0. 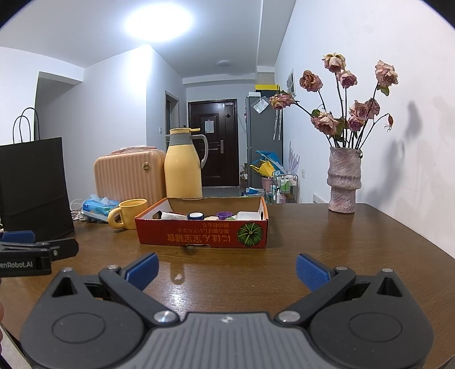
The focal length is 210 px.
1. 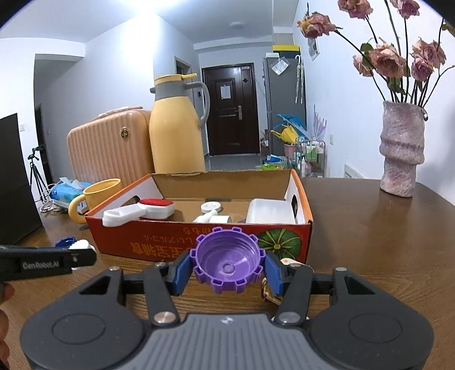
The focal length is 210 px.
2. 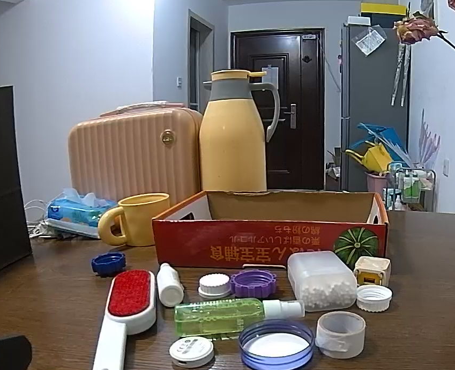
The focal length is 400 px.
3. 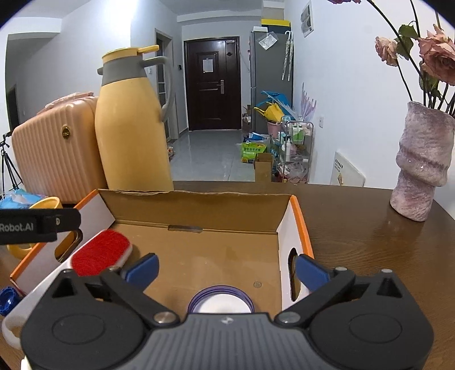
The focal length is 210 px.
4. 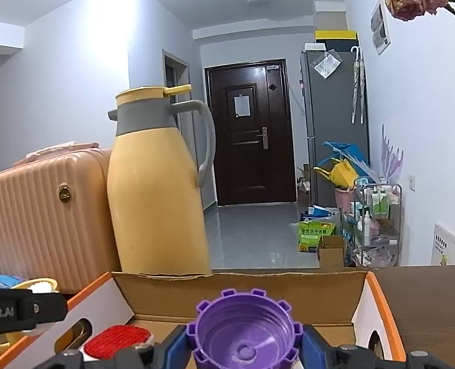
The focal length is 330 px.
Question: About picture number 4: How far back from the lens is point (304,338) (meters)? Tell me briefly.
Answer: The depth of point (304,338) is 0.12 m.

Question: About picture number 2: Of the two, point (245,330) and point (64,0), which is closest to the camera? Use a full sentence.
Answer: Of point (245,330) and point (64,0), the one in front from the camera's view is point (245,330).

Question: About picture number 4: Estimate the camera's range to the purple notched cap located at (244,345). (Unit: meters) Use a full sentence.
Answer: The purple notched cap located at (244,345) sits 0.13 m from the camera.

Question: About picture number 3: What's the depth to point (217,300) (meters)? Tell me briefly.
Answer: Looking through the camera, point (217,300) is about 0.22 m away.

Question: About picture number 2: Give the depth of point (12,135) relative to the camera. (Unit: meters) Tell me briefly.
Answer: The distance between the lens and point (12,135) is 0.68 m.

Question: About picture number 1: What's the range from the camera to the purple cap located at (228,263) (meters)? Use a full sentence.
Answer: The purple cap located at (228,263) lies at roughly 0.14 m from the camera.

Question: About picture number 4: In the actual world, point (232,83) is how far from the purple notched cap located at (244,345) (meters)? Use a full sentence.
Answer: Measured point to point, point (232,83) and the purple notched cap located at (244,345) are 4.72 m apart.

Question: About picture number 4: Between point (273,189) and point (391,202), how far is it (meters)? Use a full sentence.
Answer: Taking depth into account, point (391,202) and point (273,189) are 2.86 m apart.

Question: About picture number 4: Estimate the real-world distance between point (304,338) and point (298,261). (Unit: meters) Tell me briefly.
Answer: The 3D distance between point (304,338) and point (298,261) comes to 2.56 m.

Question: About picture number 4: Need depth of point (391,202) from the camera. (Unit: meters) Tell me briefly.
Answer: The distance between the lens and point (391,202) is 1.75 m.

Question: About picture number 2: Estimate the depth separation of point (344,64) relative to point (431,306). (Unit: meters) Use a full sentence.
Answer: Relative to the camera, point (344,64) is deeper than point (431,306) by 2.75 m.

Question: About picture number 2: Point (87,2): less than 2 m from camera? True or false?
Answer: False.

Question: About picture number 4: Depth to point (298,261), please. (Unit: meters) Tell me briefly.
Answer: The scene depth at point (298,261) is 2.56 m.

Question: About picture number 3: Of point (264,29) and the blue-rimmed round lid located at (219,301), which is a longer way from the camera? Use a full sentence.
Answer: Checking point (264,29) against the blue-rimmed round lid located at (219,301), the farther from the camera turns out to be point (264,29).

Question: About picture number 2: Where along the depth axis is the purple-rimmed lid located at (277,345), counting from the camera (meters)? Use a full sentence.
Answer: Looking through the camera, the purple-rimmed lid located at (277,345) is about 0.34 m away.

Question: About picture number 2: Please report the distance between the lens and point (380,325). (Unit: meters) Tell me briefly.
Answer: The camera sees point (380,325) at a depth of 0.36 m.

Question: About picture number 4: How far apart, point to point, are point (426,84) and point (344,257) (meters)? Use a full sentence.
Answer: The segment joining point (426,84) and point (344,257) has a length of 1.27 m.

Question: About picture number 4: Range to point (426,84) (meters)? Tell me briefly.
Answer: Point (426,84) sits 1.27 m from the camera.

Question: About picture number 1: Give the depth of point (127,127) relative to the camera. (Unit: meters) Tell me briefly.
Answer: From the lens, point (127,127) is about 0.48 m away.

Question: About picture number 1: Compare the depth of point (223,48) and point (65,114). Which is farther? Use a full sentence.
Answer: Of the two, point (223,48) and point (65,114), the farther is point (223,48).

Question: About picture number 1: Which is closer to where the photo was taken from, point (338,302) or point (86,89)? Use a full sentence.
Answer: Of point (338,302) and point (86,89), nearest the camera position is point (338,302).

